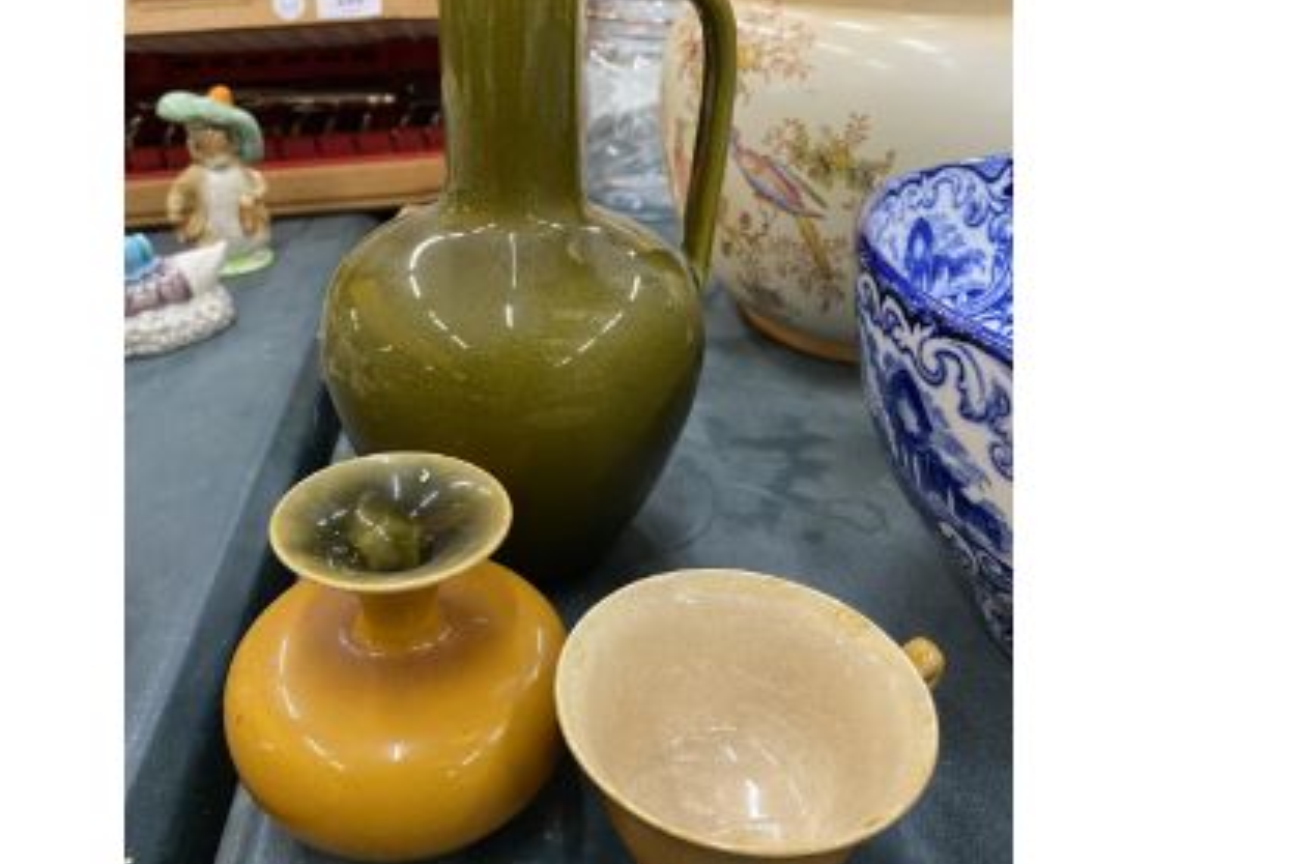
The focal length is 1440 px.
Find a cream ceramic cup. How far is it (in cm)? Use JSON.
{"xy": [744, 735], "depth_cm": 46.3}
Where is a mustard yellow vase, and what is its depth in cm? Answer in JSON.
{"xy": [396, 666], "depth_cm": 42.6}
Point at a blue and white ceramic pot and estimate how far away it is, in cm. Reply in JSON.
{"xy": [946, 355], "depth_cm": 43.6}
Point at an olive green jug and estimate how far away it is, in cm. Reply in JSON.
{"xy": [526, 243], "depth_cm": 49.3}
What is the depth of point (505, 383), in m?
0.474
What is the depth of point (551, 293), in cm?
48.2
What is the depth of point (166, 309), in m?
0.797
